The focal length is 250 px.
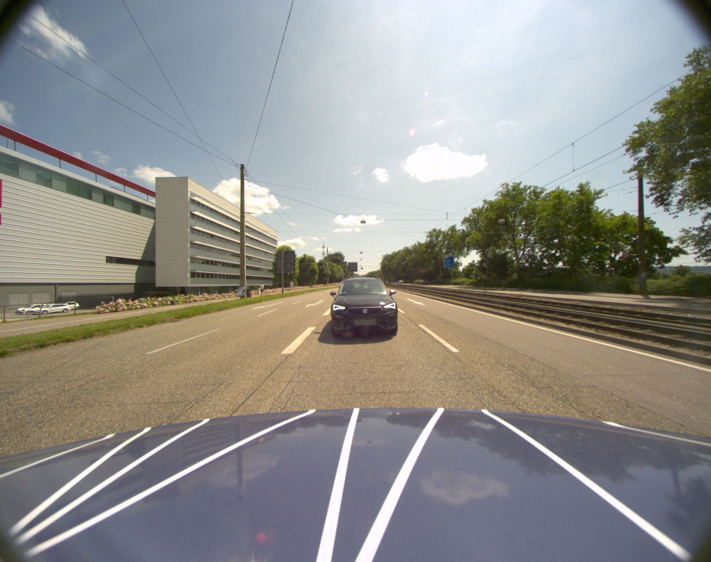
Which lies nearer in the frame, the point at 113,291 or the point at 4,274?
the point at 4,274

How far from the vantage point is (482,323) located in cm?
904

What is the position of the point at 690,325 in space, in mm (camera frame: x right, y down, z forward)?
(11576, 1455, 8672)

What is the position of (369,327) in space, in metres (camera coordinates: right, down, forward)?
(0.29, 1.06, 6.01)

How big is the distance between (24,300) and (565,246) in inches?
3210

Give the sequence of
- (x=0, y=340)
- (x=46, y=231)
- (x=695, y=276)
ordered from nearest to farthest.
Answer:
(x=0, y=340)
(x=695, y=276)
(x=46, y=231)

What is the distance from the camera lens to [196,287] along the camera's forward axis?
60.2 metres

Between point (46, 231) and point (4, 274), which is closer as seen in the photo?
point (4, 274)

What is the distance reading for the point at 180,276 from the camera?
185 ft

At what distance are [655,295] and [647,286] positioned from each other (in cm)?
130

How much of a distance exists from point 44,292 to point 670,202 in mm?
84445

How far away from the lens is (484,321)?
934 cm

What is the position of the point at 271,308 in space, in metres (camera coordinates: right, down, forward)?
(-5.60, 1.60, 16.30)

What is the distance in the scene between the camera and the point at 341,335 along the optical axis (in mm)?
6145

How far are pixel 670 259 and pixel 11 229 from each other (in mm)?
93177

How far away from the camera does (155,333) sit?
29.1 feet

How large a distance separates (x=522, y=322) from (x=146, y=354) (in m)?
11.2

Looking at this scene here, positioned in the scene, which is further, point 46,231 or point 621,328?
point 46,231

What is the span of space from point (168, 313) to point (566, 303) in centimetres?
2252

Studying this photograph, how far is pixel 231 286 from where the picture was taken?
245 feet

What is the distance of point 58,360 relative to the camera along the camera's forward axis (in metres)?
5.99

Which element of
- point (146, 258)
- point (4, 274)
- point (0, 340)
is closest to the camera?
point (0, 340)

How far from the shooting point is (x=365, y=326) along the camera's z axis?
20.9 ft
